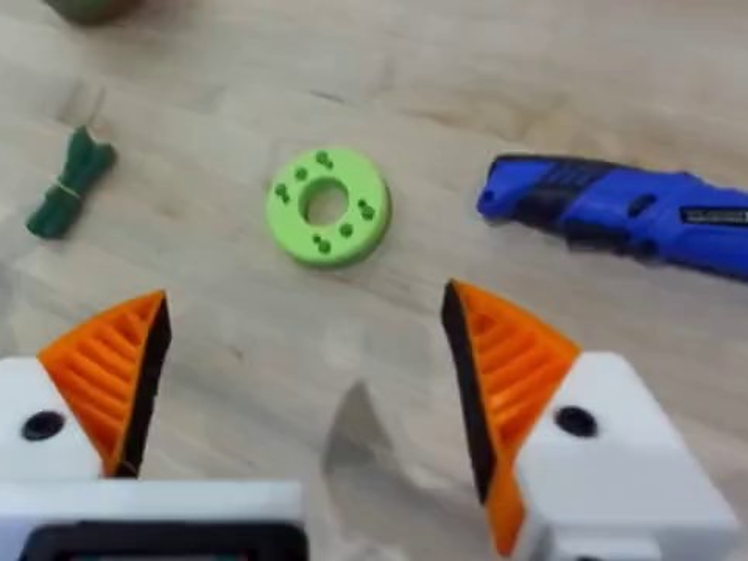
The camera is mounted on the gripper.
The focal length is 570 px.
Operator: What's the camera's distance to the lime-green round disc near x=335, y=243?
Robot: roughly 39.8 cm
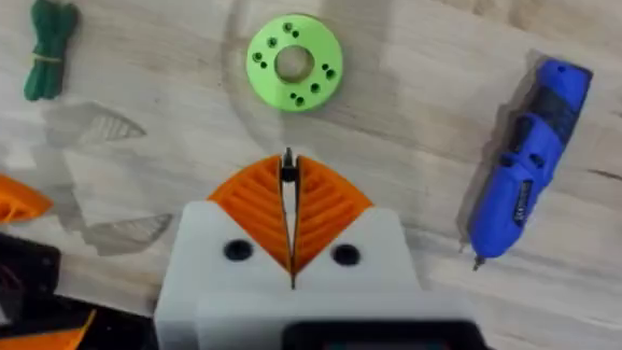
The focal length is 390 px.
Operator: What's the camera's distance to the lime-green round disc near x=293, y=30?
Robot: roughly 35.1 cm
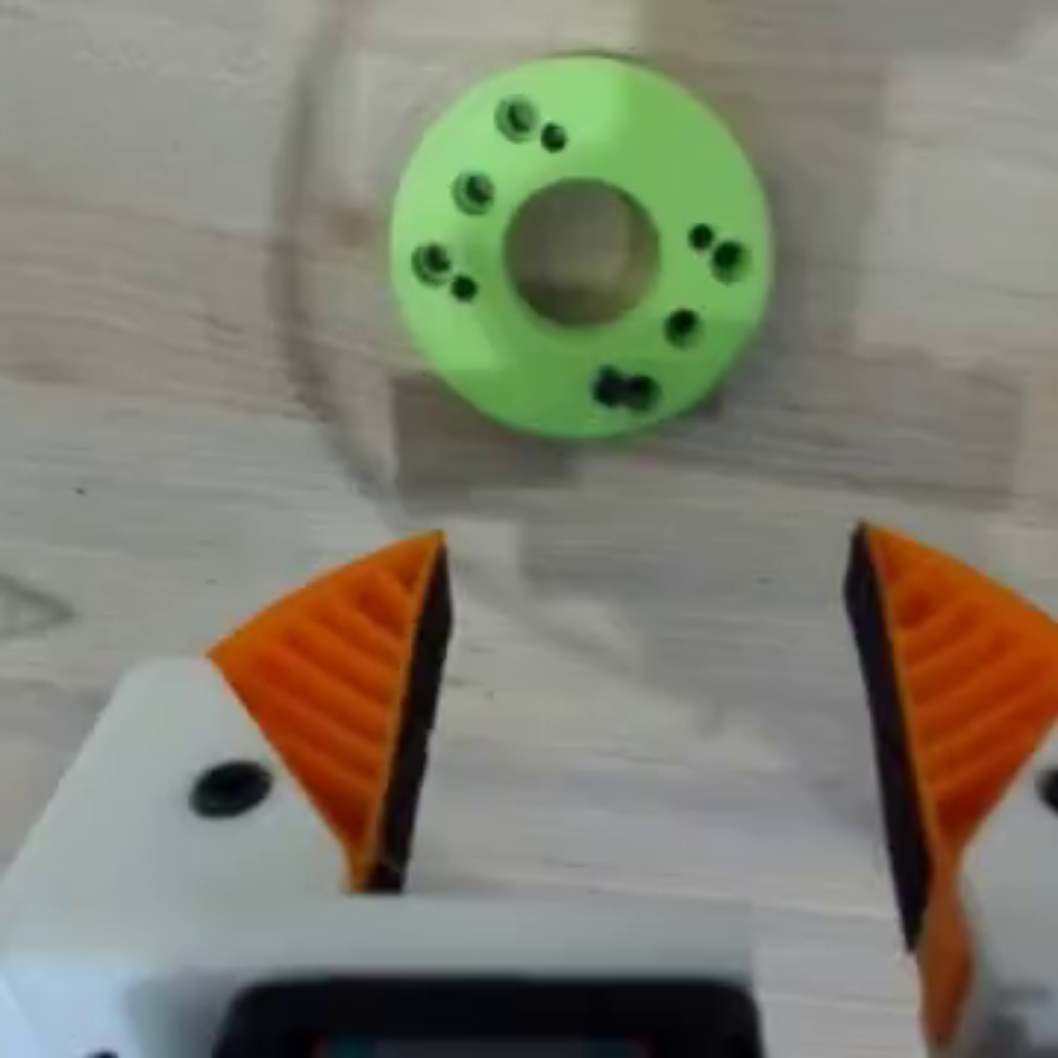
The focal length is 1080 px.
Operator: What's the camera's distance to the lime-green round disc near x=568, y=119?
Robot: roughly 23.6 cm
